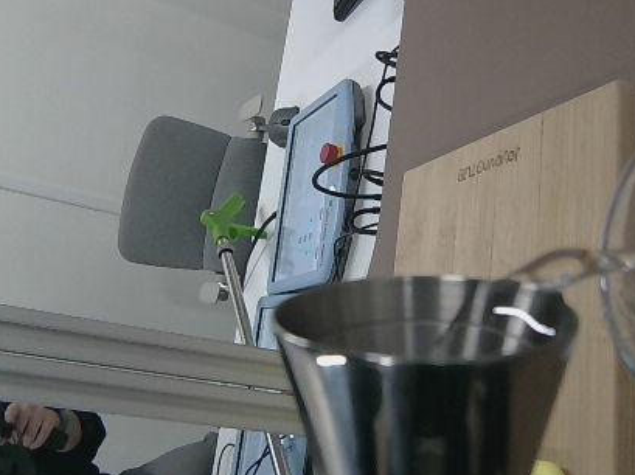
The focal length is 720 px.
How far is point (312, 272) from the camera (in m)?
0.96
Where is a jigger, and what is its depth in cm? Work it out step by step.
Location: (424, 374)
Edge pixels: (300, 410), (550, 410)
Span in the image = 550 - 300 = 250 px
Physical span ≈ 6.0 cm
Depth = focal length * physical span / span in the image = 720 * 6.0 / 250 = 17.3 cm
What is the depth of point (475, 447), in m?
0.16
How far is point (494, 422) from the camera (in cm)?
16.4
